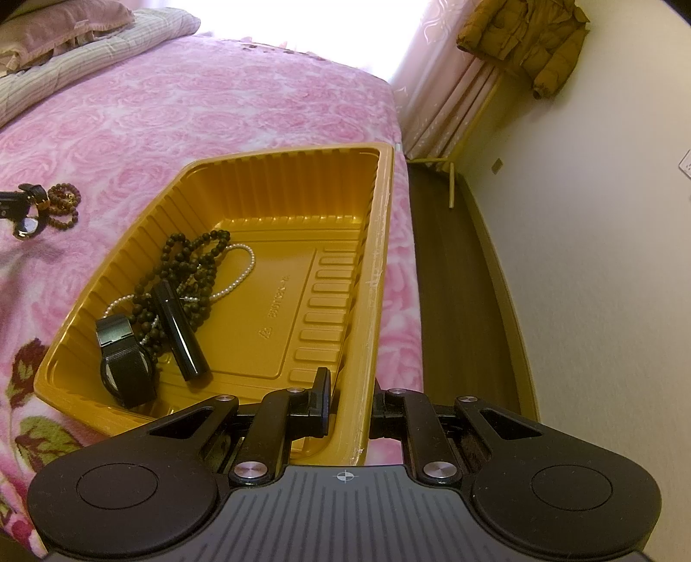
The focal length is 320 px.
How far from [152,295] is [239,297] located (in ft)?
0.23

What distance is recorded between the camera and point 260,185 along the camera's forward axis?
0.977 ft

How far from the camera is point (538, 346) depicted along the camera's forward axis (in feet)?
3.70

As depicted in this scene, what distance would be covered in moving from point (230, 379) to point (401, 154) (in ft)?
1.93

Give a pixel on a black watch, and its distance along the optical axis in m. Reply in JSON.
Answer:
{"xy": [125, 368], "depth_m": 0.164}

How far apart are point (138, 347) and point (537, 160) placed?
1.76 m

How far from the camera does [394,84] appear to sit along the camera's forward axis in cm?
156.7

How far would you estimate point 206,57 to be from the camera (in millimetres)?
741

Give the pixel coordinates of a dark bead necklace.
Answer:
(189, 263)

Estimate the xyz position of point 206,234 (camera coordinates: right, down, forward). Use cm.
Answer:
(-13.2, -6.1, 28.4)

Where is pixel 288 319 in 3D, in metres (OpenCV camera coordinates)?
(-0.041, 0.015, 0.231)

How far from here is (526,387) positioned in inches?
44.21

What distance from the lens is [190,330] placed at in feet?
0.67

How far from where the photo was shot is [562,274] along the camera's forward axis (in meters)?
1.08

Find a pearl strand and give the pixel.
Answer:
(252, 259)

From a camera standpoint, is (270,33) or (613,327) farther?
(270,33)

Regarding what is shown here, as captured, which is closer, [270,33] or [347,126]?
[347,126]

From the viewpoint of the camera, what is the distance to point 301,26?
52.82 inches

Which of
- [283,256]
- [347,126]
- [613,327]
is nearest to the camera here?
[283,256]

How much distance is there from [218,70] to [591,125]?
147.4 cm
